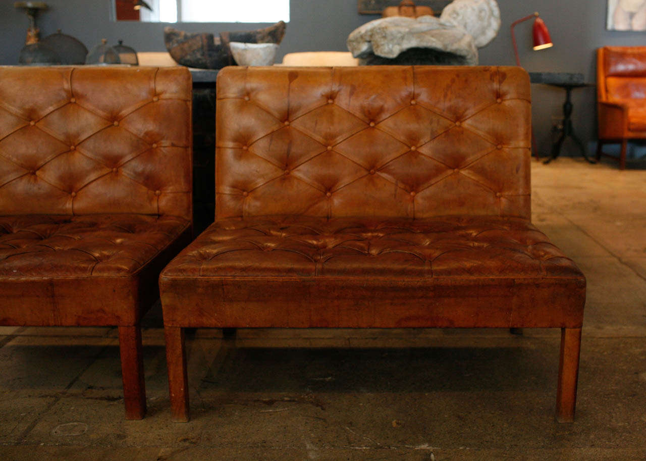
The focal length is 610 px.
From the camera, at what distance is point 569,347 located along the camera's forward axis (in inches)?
53.3

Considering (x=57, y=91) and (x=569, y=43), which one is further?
(x=569, y=43)

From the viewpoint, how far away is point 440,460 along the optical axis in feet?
4.14

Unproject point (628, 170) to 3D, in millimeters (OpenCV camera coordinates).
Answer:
(2737, -534, 5516)

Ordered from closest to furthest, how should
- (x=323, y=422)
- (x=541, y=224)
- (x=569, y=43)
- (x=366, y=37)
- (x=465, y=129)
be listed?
(x=323, y=422)
(x=465, y=129)
(x=366, y=37)
(x=541, y=224)
(x=569, y=43)

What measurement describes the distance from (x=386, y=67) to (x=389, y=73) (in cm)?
3

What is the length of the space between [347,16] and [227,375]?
5.50m

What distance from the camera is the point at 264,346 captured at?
6.03 ft

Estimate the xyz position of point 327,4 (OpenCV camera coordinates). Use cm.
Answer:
(5, -236, 643)

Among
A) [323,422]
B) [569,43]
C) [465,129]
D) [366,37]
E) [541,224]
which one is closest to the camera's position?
[323,422]

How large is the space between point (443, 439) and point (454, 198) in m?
0.72

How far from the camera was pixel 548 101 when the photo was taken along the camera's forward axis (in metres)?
6.49

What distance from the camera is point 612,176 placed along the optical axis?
5.13 m

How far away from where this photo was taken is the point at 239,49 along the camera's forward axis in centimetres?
217

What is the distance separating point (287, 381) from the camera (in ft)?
5.28

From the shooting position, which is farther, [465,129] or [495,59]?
[495,59]

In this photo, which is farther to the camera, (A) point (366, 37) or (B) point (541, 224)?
(B) point (541, 224)

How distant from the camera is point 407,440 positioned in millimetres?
1334

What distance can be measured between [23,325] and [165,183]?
0.60m

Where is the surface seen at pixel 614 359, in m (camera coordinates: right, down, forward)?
(0.82, 0.36, 1.72)

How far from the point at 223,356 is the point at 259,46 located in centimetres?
109

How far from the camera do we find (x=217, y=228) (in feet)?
5.42

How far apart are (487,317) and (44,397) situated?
1.09 metres
